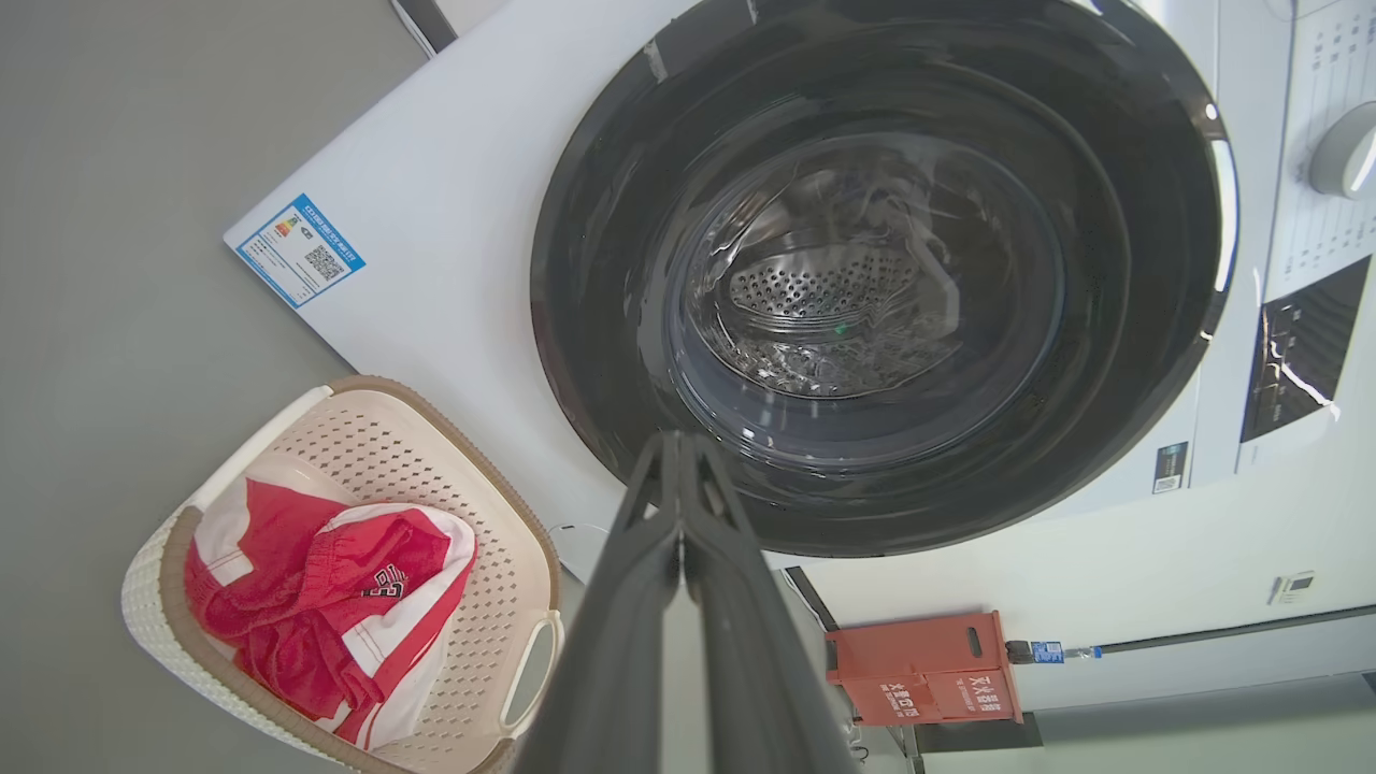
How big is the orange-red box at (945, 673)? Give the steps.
True size ≈ 40.7 cm
Edge pixels: (840, 685), (1009, 667)
Size in the image = √((1009 − 840)² + (685 − 667)²) = 170 px
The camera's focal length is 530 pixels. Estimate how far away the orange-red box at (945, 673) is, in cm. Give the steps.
Distance from the camera = focal length × true size / size in the image = 530 × 40.7 / 170 = 126.9 cm
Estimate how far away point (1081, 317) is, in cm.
36.5
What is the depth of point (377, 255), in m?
0.42
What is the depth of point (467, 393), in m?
0.51
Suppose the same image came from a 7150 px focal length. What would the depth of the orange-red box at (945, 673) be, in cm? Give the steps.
Distance from the camera = focal length × true size / size in the image = 7150 × 40.7 / 170 = 1711.8 cm
